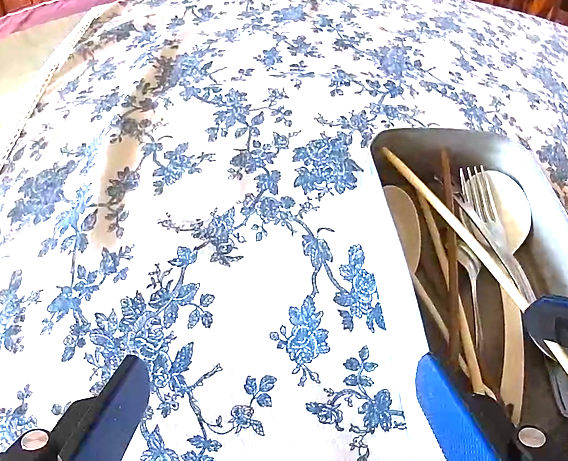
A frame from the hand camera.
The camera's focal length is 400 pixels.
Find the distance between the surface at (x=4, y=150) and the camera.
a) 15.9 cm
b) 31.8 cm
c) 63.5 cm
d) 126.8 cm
b
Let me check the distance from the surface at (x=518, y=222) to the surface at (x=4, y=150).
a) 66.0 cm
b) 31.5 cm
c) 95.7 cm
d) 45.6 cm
d
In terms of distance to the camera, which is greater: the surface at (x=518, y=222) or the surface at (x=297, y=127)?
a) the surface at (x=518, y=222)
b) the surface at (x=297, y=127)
b
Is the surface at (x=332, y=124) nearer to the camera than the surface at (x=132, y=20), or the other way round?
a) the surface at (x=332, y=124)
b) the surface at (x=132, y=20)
a
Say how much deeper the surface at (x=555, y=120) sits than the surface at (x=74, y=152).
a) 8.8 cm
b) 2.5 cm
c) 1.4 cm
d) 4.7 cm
d
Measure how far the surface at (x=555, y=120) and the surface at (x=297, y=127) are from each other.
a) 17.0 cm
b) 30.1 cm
b
